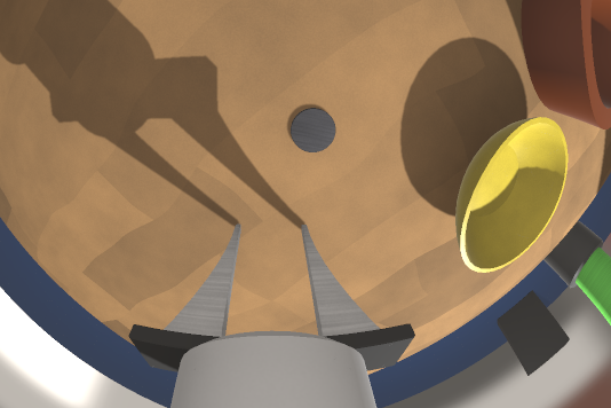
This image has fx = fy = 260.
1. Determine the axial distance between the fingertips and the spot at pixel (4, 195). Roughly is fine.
0.01 metres
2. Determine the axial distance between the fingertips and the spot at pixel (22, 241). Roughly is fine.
0.01 metres
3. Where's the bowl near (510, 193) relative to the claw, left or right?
Right
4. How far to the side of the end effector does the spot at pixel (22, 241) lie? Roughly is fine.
0.25 metres to the left
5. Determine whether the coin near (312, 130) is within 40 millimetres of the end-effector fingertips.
Nope
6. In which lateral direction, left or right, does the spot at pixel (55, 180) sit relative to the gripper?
Left
